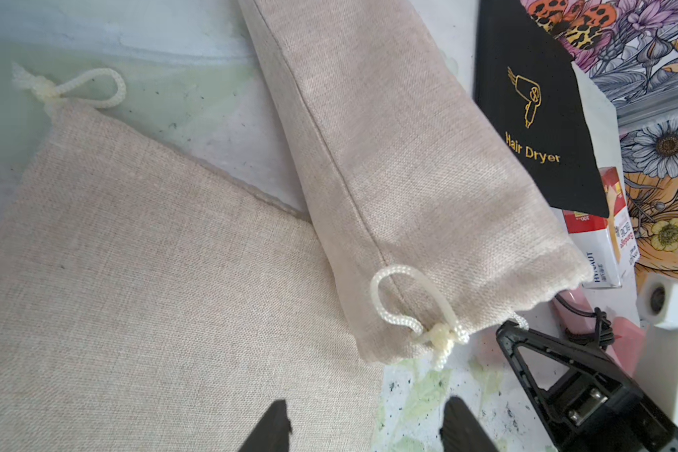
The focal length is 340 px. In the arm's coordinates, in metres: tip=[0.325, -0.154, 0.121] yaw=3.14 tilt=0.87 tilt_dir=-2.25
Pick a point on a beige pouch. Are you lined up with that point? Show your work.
Beige pouch: at (419, 191)
Going straight down, the gripper lands at: (248, 359)
Gap right in the picture ≈ 0.043 m
Gap up in the picture ≈ 0.074 m
Picture right, in the arm's axes = (cos(yaw), sin(yaw)) = (cos(3.14), sin(3.14)) = (-1.000, 0.002)
Picture up, in the arm's axes = (-sin(yaw), cos(yaw)) = (-0.002, -1.000)
Move = gap right × picture right + gap up × picture up = 0.043 × (-1.000, 0.002) + 0.074 × (-0.002, -1.000) = (-0.043, -0.074) m
New position = tip + move = (0.325, -0.154) + (-0.043, -0.074) = (0.282, -0.228) m
Distance to move = √((-0.043)² + (-0.074)²) = 0.086 m
Lined up (within 0.02 m)? 0.086 ≥ 0.02, so no
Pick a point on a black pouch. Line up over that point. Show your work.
Black pouch: at (527, 88)
Going straight down, the gripper lands at: (248, 359)
Gap right in the picture ≈ 0.336 m
Gap up in the picture ≈ 0.269 m
Picture right, in the arm's axes = (cos(yaw), sin(yaw)) = (cos(3.14), sin(3.14)) = (-1.000, 0.002)
Picture up, in the arm's axes = (-sin(yaw), cos(yaw)) = (-0.002, -1.000)
Move = gap right × picture right + gap up × picture up = 0.336 × (-1.000, 0.002) + 0.269 × (-0.002, -1.000) = (-0.337, -0.268) m
New position = tip + move = (0.325, -0.154) + (-0.337, -0.268) = (-0.012, -0.422) m
Distance to move = √((-0.337)² + (-0.268)²) = 0.431 m
Lined up already (within 0.02 m)? 0.431 ≥ 0.02, so no
